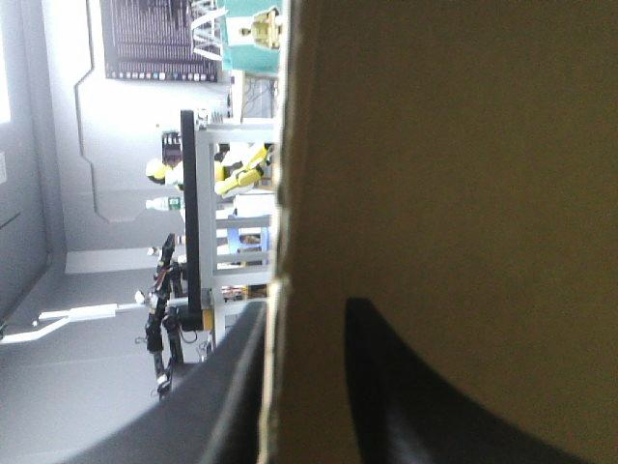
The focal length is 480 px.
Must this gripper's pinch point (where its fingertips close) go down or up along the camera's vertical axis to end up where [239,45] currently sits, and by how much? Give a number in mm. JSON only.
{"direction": "up", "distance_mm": 908}

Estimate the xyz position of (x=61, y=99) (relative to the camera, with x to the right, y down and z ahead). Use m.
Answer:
(-2.421, -1.084, 4.791)

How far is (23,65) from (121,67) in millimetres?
861

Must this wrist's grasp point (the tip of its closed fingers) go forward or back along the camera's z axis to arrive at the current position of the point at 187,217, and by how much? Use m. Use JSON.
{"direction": "forward", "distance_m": 1.754}

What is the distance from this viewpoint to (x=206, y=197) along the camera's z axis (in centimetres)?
188.1

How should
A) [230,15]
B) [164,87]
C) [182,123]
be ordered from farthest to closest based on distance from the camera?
[164,87] → [230,15] → [182,123]

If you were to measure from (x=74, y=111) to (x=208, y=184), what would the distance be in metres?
3.647

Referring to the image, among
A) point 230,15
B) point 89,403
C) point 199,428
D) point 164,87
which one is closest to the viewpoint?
point 199,428

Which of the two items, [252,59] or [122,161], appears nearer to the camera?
[252,59]

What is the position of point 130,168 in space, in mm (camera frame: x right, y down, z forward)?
(-1867, -423, 5139)

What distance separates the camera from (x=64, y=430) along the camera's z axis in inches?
127.86

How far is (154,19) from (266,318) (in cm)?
523.3

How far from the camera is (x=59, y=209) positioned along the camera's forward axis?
16.724ft

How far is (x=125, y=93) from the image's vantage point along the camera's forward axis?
4892 millimetres

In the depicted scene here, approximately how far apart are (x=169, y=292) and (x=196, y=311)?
222 mm

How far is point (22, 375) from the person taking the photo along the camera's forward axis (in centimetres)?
371.7

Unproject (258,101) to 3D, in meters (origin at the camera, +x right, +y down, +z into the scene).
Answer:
(-0.468, -1.070, 4.770)

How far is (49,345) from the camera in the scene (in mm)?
4053

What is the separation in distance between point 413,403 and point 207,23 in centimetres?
294.6

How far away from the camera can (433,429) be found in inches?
2.57

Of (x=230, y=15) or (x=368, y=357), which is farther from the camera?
(x=230, y=15)

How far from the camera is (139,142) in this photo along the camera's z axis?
5.081 m

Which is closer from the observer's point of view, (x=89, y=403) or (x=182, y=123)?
(x=182, y=123)

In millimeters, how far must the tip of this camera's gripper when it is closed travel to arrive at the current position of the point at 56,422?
3891

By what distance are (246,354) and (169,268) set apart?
235.0 cm

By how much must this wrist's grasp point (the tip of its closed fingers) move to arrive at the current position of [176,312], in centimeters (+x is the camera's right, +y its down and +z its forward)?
(-58.1, 43.9, 203.6)

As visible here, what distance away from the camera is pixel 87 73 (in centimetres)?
477.0
